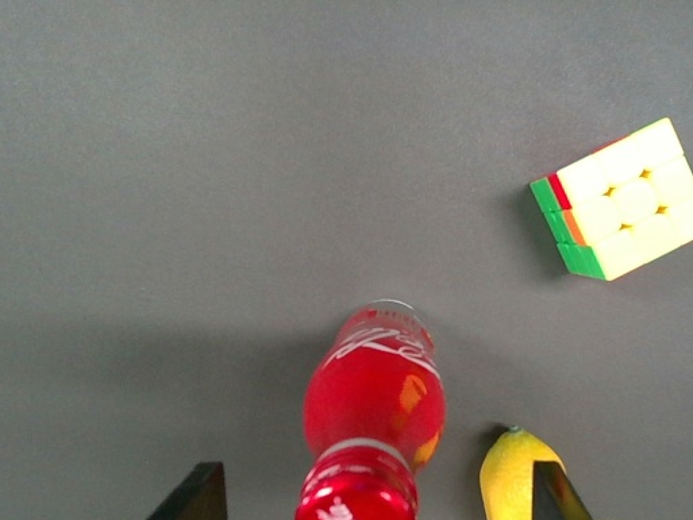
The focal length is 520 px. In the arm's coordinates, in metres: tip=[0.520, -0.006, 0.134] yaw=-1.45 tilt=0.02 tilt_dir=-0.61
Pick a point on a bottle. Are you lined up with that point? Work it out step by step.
Bottle: pixel (374, 400)
Where the gripper would land: (373, 471)
Error right in the image ≈ 0.001 m
Error up in the image ≈ 0.020 m
Image right, in the arm's axes = (cos(yaw), sin(yaw)) = (cos(-1.45), sin(-1.45)) = (0.121, -0.993)
Image up, in the arm's axes = (-sin(yaw), cos(yaw)) = (0.993, 0.121)
Move = error right × image right + error up × image up = 0.001 × (0.121, -0.993) + 0.020 × (0.993, 0.121) = (0.020, 0.001) m
New position = tip + move = (0.520, -0.006) + (0.020, 0.001) = (0.540, -0.005) m
Distance to move = √(0.020² + 0.001²) = 0.02002 m
Lined up (within 0.02 m)? 0.02002 ≥ 0.02, so no
